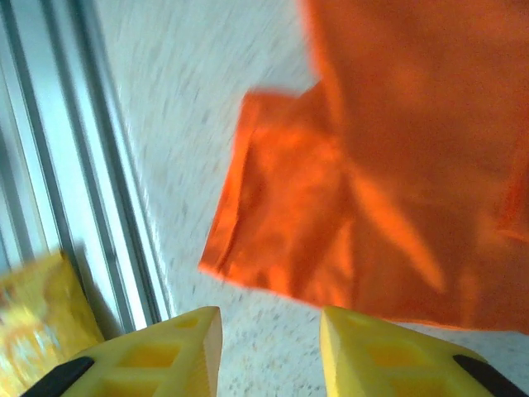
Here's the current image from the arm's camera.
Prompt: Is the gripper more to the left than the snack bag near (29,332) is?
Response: No

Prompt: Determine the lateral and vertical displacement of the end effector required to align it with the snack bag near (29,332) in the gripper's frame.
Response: Go 160 millimetres to the left and 101 millimetres down.

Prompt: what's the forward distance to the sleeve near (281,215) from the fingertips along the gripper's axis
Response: About 148 millimetres along the axis.

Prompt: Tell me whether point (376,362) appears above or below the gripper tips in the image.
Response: In the image, point (376,362) is below the gripper tips.

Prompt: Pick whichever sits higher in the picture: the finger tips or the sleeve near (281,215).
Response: In the picture, the sleeve near (281,215) appears higher than the finger tips.

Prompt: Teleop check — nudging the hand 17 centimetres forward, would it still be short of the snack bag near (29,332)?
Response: No

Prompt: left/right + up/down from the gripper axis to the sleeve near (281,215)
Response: In the gripper's frame, pointing the fingers straight at the sleeve near (281,215) calls for a shift of 10 millimetres to the right and 46 millimetres down.

